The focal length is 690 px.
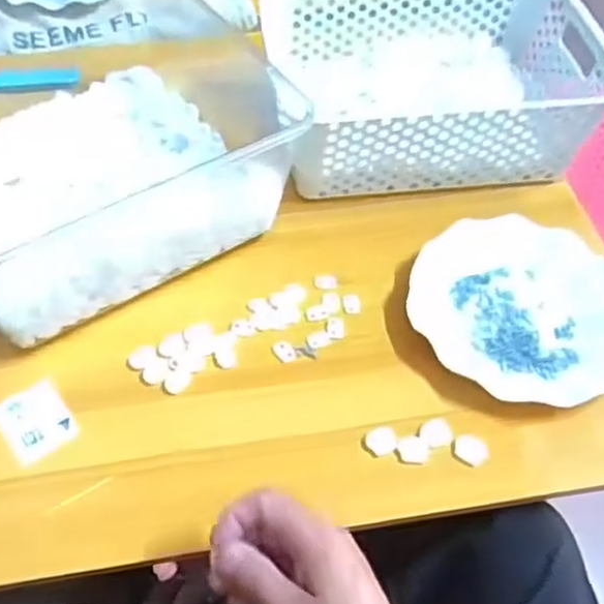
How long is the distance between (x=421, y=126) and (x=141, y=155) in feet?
0.868

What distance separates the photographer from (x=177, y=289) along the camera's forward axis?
0.604 m

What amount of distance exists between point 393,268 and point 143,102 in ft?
0.995

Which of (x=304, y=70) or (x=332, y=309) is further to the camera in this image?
(x=304, y=70)

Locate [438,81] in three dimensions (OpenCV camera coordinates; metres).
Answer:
(0.138, -0.225, 0.719)

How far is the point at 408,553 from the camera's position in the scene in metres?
0.559

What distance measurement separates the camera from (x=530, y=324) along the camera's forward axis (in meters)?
0.601

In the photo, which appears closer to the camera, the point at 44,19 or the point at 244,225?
the point at 244,225

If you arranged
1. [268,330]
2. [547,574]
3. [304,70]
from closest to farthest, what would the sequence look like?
[547,574] < [268,330] < [304,70]

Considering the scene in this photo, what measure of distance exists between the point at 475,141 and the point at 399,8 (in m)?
0.189

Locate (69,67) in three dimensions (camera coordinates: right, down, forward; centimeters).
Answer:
(-25.7, -26.0, 75.1)

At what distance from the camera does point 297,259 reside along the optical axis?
0.632 meters

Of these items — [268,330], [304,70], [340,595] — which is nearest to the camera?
[340,595]

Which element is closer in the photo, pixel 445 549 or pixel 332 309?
pixel 445 549

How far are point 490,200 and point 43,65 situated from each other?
0.501 metres

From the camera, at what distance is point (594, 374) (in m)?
0.562

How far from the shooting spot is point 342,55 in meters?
0.748

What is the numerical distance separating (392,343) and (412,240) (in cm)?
11.3

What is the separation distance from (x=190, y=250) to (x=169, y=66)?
25.0cm

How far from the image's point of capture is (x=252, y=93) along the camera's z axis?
0.693m

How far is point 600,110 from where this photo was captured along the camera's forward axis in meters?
0.608

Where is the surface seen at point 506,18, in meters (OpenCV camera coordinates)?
(0.214, -0.300, 0.750)

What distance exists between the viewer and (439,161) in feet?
2.135
